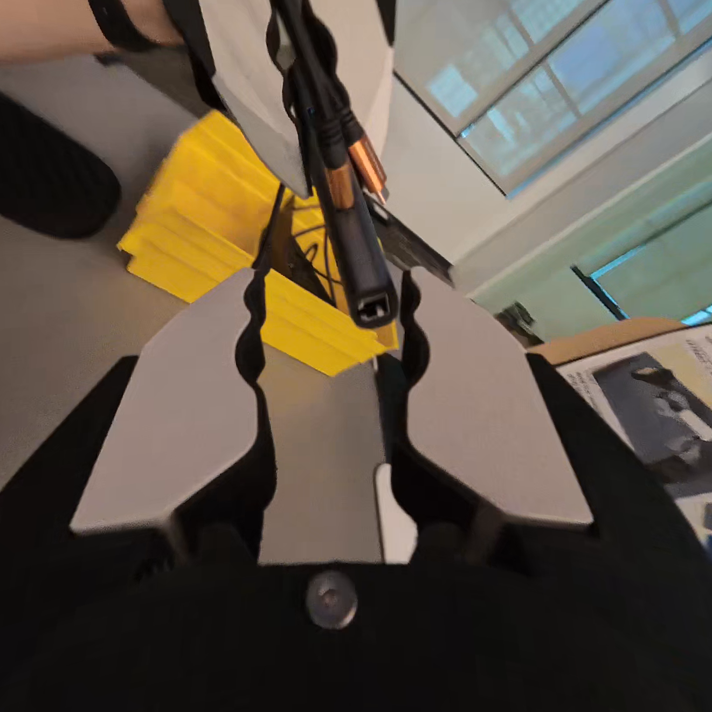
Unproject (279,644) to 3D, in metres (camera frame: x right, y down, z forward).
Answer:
(-0.008, 0.030, 0.051)

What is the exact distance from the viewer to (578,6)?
2389 millimetres

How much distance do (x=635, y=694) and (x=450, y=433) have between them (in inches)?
1.47

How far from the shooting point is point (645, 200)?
312.3 centimetres

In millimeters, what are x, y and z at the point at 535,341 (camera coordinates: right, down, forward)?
(1920, -198, 4776)

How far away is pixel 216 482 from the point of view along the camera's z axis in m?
0.070

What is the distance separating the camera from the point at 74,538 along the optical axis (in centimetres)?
6.3

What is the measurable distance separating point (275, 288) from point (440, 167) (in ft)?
10.069

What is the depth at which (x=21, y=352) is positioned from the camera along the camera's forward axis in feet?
0.991

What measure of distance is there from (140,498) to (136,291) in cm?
38.1

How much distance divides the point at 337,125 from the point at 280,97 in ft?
0.126

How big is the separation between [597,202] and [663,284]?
1.959 m

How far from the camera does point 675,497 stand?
0.361m

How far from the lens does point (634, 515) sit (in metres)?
0.068

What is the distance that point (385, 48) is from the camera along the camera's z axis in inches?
6.07

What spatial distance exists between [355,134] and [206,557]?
12.4 cm

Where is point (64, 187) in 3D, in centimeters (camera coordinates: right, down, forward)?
(-26.8, -15.6, 37.0)

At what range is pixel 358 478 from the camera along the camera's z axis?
1.641ft
